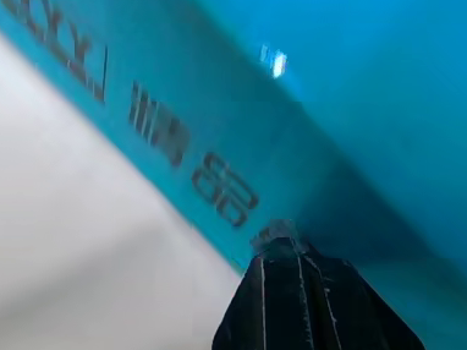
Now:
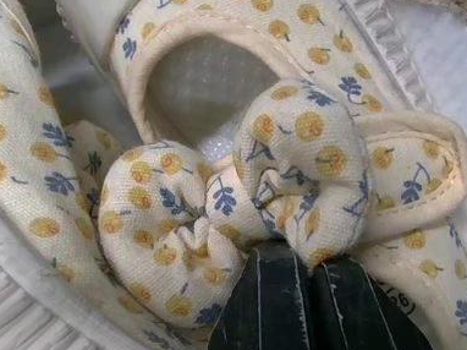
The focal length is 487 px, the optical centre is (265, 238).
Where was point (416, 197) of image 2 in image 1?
out of view
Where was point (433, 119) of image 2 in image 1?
out of view
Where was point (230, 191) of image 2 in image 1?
out of view
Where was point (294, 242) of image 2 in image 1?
moved
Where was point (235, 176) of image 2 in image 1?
out of view
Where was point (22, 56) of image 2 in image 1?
out of view
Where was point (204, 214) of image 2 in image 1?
out of view
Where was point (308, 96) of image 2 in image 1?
out of view
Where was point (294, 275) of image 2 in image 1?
on the gripper
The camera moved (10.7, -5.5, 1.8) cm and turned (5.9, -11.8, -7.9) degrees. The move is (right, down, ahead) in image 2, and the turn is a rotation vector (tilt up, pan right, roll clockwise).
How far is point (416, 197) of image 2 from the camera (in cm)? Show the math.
Match in image 1: out of view, so can't triangulate
Depth by eye ≈ 9.9 cm
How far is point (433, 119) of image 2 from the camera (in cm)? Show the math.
Match in image 1: out of view, so can't triangulate
Depth by eye ≈ 10.6 cm
